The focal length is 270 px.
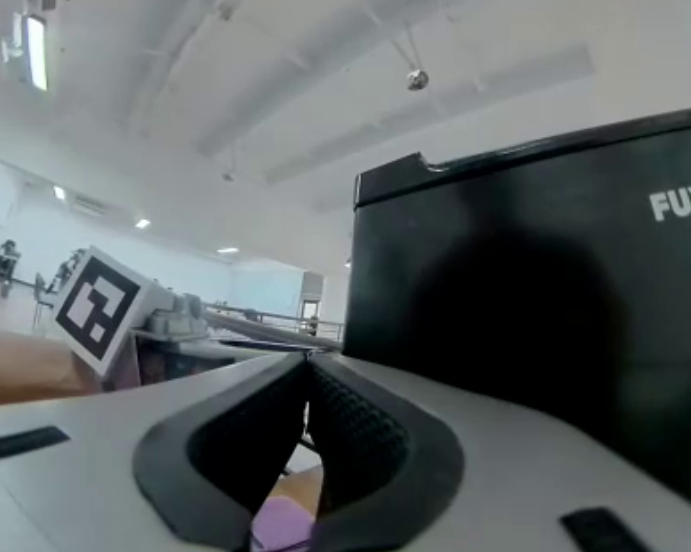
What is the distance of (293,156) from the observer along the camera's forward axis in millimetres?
4351

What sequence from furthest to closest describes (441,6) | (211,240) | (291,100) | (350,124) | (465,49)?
1. (211,240)
2. (350,124)
3. (291,100)
4. (465,49)
5. (441,6)

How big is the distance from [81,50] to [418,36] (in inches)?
152.11

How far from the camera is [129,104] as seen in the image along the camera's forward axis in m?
2.554

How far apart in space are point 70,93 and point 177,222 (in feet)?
9.127

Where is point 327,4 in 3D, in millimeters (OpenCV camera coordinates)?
(-86, -2379, 1646)

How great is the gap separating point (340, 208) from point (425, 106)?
3132mm

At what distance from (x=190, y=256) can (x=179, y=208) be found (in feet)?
5.699

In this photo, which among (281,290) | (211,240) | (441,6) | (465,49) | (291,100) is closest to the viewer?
(441,6)

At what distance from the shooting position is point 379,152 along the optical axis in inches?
153.65

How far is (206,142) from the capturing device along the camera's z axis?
12.310ft

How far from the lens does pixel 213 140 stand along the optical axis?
372.7 centimetres

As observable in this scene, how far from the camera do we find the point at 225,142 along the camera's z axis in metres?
3.628

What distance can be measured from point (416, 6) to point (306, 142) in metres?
2.653

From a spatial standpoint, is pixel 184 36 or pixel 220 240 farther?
pixel 220 240

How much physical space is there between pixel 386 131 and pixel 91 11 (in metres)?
3.904

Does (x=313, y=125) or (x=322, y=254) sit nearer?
(x=313, y=125)

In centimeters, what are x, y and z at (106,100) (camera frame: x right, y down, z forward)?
(-336.6, -231.8, 238.0)

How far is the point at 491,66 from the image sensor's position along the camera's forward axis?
7.429 ft

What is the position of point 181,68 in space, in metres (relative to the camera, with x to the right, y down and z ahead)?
(-1.751, -2.170, 2.010)

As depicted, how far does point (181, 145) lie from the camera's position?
3.741 metres

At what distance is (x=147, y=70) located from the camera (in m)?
2.056

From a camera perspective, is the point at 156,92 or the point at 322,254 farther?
the point at 322,254
